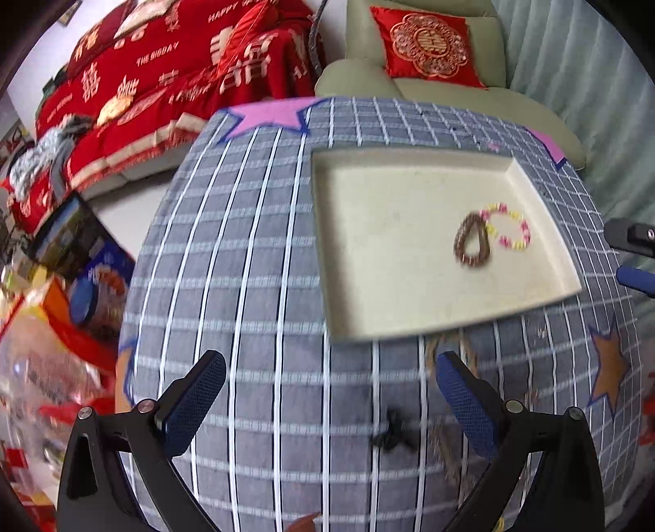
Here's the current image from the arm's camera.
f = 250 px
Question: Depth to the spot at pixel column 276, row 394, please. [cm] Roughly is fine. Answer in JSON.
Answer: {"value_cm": 20}

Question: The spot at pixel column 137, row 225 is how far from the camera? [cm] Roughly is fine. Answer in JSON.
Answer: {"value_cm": 95}

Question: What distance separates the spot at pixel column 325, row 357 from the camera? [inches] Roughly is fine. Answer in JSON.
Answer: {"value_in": 8}

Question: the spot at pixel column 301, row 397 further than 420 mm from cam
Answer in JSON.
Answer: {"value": false}

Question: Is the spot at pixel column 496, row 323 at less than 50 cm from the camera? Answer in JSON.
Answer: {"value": true}

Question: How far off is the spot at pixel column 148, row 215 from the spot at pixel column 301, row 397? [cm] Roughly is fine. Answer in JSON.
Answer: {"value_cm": 122}

